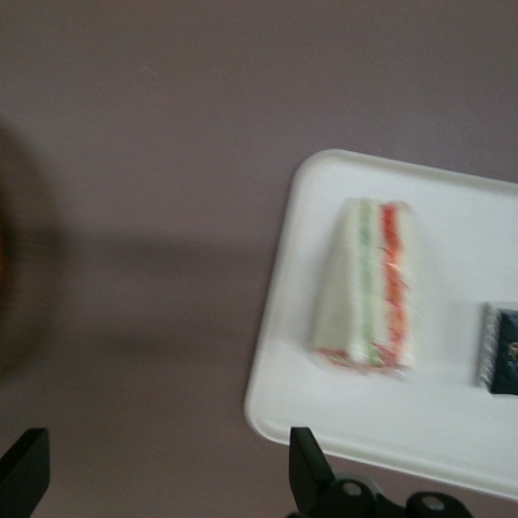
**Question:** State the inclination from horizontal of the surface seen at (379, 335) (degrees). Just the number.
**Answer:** 19

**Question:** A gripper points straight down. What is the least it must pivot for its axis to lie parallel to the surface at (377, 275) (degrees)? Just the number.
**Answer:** 56

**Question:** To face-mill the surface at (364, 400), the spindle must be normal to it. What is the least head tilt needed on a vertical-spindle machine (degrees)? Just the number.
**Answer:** 1

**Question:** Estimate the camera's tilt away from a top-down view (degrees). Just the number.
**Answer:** 7

